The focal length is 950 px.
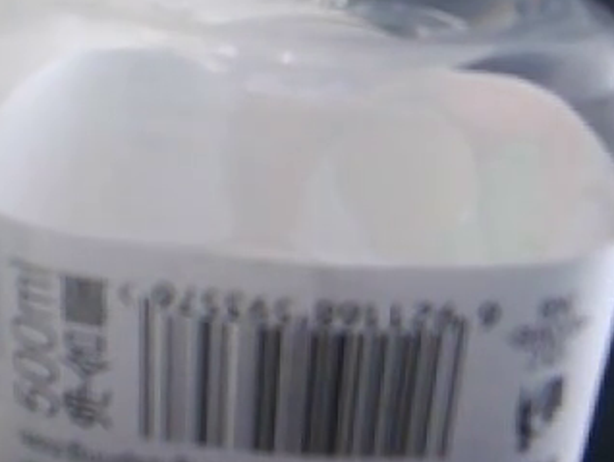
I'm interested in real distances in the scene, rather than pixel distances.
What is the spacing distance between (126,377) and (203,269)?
0.011m

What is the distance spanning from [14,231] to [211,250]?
0.051 ft

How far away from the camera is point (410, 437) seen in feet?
0.252

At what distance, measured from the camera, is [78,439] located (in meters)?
0.077

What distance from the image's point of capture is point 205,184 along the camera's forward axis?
0.073 meters

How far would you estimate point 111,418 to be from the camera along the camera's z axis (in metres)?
0.076

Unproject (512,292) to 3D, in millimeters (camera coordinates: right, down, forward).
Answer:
(16, 5, 74)

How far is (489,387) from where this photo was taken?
0.076 m

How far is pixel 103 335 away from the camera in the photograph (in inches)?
2.90

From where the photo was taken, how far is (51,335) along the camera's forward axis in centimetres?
7.5

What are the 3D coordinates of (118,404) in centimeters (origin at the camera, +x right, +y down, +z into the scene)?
(-1.5, 1.4, 7.5)

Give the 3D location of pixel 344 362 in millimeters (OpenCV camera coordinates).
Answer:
(3, 10, 74)

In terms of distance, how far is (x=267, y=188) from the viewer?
0.240 feet

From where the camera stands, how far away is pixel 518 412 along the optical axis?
0.078 metres

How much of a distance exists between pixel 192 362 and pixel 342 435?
0.044 ft
